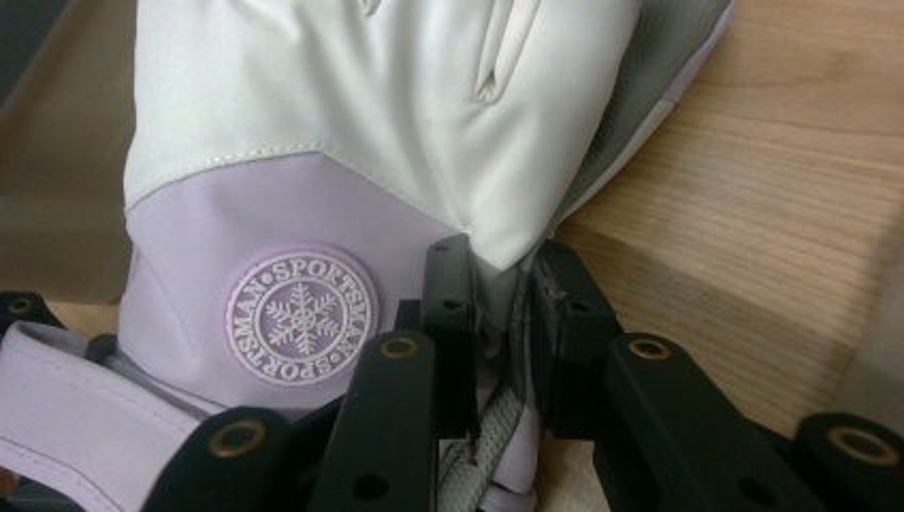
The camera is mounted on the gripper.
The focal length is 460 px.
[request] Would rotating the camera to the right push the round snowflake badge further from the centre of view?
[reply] yes
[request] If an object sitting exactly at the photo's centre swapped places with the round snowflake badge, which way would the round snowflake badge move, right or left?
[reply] right
